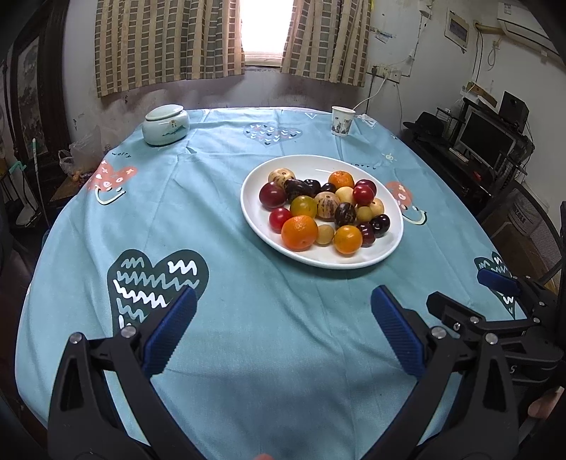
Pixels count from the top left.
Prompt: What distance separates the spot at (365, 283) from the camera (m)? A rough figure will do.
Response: 0.26 m.

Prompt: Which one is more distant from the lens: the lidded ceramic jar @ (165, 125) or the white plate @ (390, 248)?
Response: The lidded ceramic jar.

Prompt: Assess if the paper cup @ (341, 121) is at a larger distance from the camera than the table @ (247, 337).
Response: Yes.

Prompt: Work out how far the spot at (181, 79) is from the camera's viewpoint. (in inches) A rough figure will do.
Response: 33 in.

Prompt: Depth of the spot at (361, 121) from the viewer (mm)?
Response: 705 mm.

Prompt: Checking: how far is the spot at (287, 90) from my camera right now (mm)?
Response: 1067 mm.

